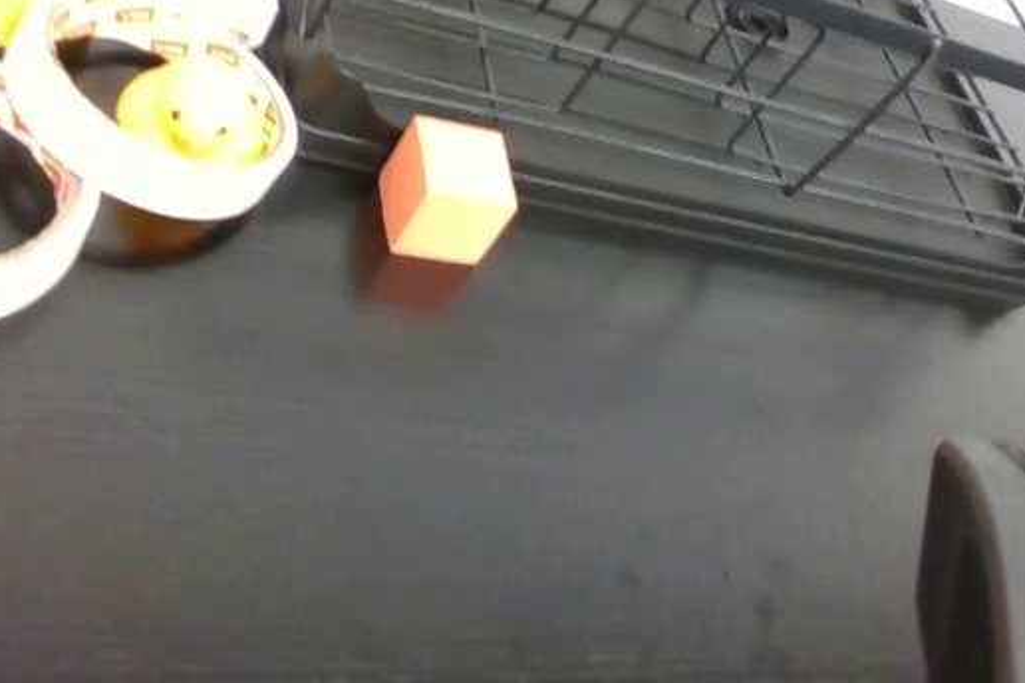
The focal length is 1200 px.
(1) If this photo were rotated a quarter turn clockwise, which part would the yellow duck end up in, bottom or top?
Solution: top
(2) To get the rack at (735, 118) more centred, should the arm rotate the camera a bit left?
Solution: no
